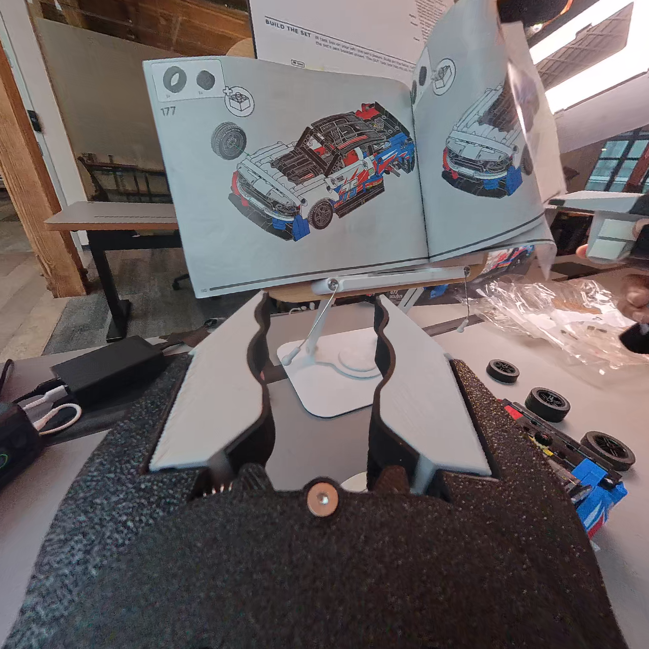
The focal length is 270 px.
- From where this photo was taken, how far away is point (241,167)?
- 233 mm
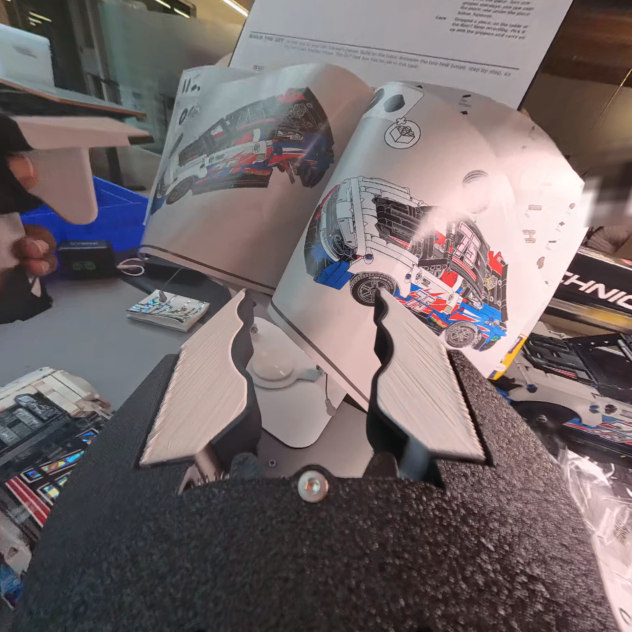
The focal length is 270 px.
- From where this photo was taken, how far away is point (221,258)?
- 270 mm
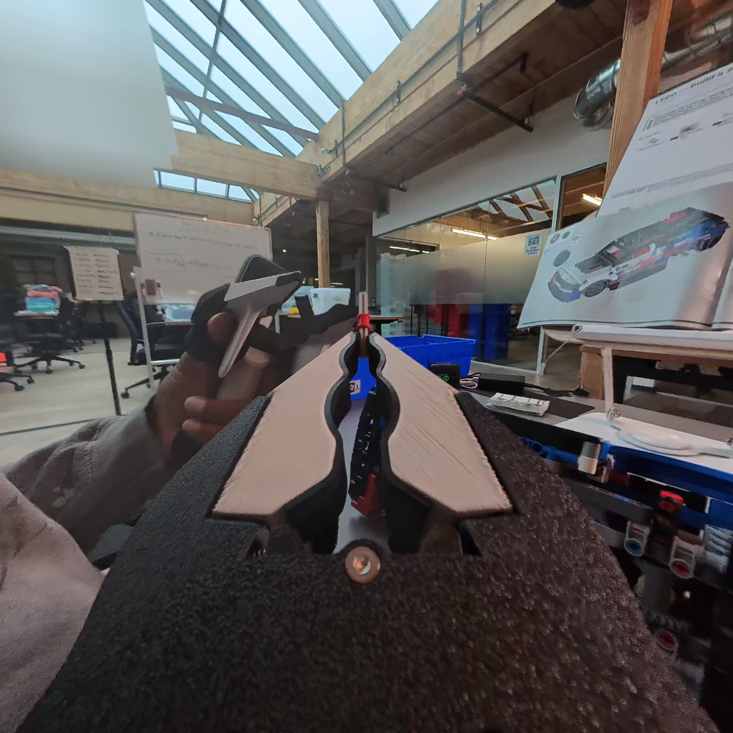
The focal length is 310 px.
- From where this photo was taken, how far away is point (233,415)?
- 223 mm
